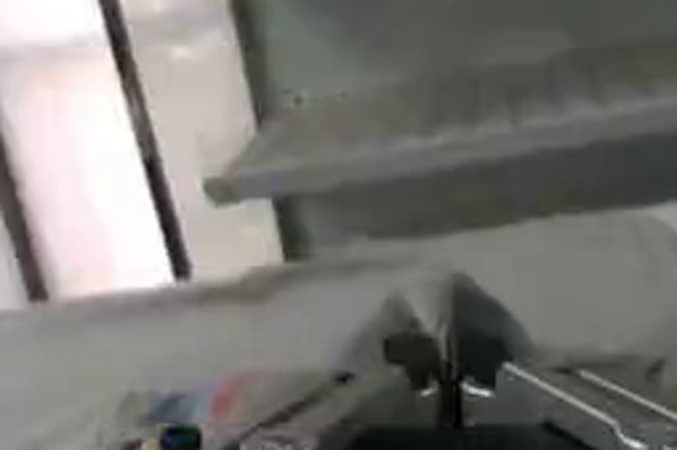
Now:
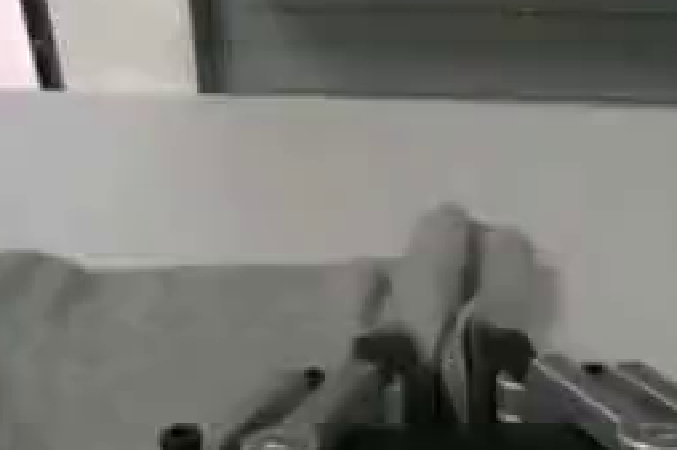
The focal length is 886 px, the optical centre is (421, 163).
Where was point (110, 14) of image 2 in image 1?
[219, 246]
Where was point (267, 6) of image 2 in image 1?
[337, 224]
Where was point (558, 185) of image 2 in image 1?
[554, 256]
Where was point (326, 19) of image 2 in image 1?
[392, 229]
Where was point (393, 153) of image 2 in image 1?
[458, 259]
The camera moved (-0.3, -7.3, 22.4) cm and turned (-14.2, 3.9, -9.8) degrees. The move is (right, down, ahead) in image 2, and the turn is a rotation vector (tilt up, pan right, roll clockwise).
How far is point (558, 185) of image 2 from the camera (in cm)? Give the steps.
Same point in image 1: (554, 256)
Lens distortion: small
With the camera's turn undone = (554, 256) rotated by (14.2, -3.9, 9.8) degrees = (494, 52)
Parallax in y = 52 − 185 = -133 px
Pixels from centre = 52 − 163 = -111 px
Depth = (focal length × move down − pixels from centre × move ahead) ÷ parallax = (886 × (-7.3) − (-111) × 22.4) ÷ (-133) = (-6467.8 − (-2486.4)) ÷ (-133) = -3981.4 ÷ (-133) = 29.9 cm
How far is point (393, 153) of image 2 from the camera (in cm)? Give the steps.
Same point in image 1: (458, 259)
Lens distortion: small
With the camera's turn undone = (458, 259) rotated by (14.2, -3.9, 9.8) degrees = (400, 39)
Parallax in y = 39 − 153 = -114 px
Pixels from centre = 39 − 163 = -124 px
Depth = (focal length × move down − pixels from centre × move ahead) ÷ parallax = (886 × (-7.3) − (-124) × 22.4) ÷ (-114) = (-6467.8 − (-2777.6)) ÷ (-114) = -3690.2 ÷ (-114) = 32.4 cm
